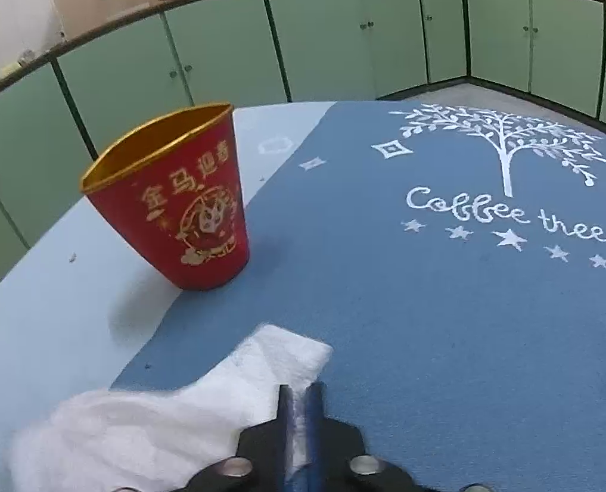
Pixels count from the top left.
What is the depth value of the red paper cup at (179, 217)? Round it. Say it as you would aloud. Sixteen centimetres
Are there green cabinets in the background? Yes, there are
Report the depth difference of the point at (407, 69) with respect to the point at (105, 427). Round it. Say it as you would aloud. One hundred seventy-five centimetres
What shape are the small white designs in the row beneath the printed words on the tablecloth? Five-pointed stars
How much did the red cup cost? I can't tell its price from the photo
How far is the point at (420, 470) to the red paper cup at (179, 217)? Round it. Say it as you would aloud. Fifteen centimetres
